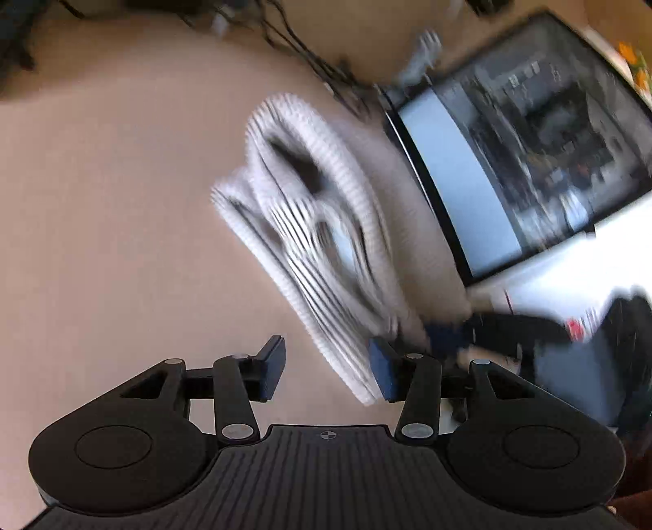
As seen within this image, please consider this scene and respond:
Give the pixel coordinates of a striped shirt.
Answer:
[322,228]

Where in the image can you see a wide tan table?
(102,196)

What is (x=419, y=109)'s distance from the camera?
0.47m

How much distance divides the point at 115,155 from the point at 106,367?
140mm

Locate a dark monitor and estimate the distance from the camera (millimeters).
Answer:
(530, 163), 379 millimeters

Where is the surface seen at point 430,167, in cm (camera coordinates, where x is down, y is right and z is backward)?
(-15.3, 16.9, -45.3)

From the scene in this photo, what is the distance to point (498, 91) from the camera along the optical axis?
388mm

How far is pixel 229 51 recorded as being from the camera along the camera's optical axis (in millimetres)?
301

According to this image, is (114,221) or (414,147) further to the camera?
(414,147)

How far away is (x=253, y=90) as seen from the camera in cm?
30.2

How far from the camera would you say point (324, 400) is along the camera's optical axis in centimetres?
20.8

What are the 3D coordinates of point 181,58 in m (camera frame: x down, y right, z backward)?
(-0.218, -0.154, -0.243)

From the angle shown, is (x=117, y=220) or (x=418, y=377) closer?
(x=418, y=377)

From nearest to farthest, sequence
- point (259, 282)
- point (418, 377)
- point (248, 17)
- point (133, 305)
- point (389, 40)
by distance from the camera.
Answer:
1. point (418, 377)
2. point (133, 305)
3. point (259, 282)
4. point (248, 17)
5. point (389, 40)

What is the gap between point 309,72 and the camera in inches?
16.45

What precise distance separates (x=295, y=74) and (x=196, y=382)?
0.43m

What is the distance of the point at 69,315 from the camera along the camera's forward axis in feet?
0.37

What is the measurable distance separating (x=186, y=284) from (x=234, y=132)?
15.8 centimetres

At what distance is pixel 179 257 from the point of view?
0.573ft

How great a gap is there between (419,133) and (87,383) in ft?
1.77
